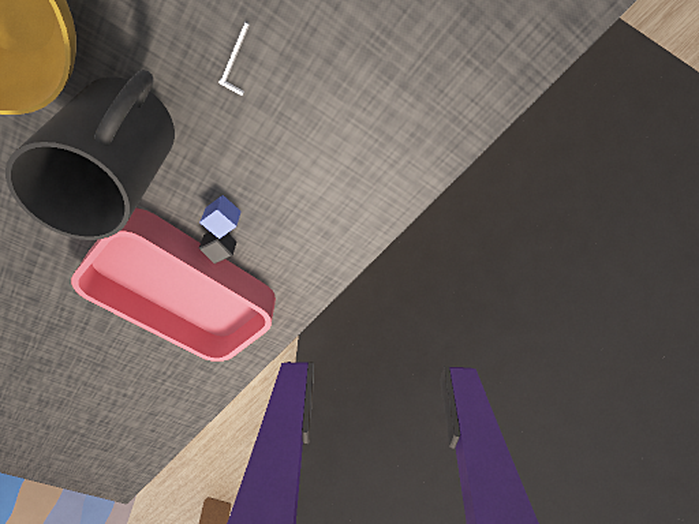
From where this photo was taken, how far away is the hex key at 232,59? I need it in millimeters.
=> 336
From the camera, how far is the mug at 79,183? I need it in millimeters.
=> 351
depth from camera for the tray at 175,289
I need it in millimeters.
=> 492
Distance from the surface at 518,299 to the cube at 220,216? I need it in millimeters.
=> 502
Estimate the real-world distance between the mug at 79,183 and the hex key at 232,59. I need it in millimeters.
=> 145
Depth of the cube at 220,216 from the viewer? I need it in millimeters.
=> 404
